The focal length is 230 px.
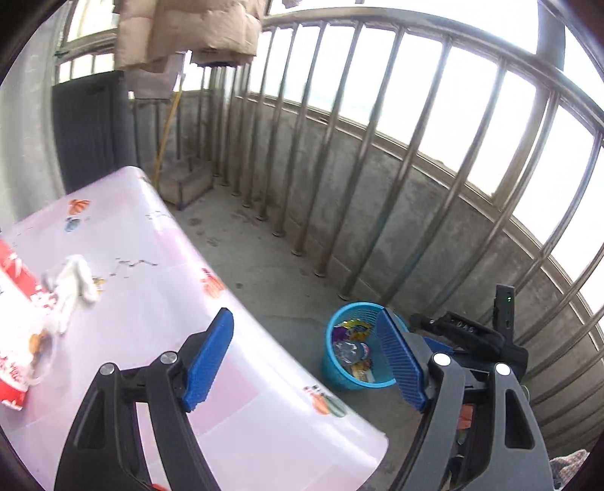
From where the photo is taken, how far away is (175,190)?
1021 millimetres

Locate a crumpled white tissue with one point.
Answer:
(76, 283)

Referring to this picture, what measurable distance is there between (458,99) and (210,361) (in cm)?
71.9

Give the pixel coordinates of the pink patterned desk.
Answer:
(159, 286)

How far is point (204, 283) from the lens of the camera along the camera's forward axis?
0.279 meters

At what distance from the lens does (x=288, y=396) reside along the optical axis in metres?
0.198

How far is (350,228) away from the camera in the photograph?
0.893 m

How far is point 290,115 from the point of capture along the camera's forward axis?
824 millimetres

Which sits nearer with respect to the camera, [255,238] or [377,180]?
[377,180]

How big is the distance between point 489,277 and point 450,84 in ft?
1.883

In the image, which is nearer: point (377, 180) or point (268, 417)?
point (268, 417)

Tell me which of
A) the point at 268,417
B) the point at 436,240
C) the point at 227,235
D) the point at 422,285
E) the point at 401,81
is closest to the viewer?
the point at 268,417

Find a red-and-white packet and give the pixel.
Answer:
(14, 325)

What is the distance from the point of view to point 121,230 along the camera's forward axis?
306mm

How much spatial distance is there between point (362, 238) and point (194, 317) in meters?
0.735

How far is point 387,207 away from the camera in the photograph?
734 millimetres

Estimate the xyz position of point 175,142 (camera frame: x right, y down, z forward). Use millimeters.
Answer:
(-835, -736, 1240)

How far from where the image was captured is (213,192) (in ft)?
3.967

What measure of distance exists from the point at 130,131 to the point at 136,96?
14.70 inches

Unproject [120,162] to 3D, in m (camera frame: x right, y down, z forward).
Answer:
(-0.750, -0.377, 0.684)
